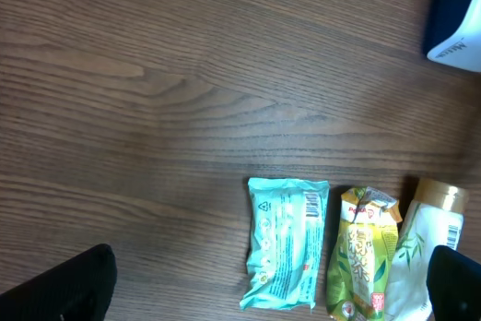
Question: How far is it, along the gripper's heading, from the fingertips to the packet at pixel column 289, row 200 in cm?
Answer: 17.0 centimetres

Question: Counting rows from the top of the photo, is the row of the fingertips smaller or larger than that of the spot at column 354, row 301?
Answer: smaller

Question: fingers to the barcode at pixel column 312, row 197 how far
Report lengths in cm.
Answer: 20.5 centimetres

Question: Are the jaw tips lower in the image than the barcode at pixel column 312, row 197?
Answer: yes

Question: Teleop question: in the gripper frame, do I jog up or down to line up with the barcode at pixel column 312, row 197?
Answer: down

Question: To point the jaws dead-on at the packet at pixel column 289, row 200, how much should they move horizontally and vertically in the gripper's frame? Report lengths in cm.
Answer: 2.1 centimetres to the right and 9.3 centimetres down

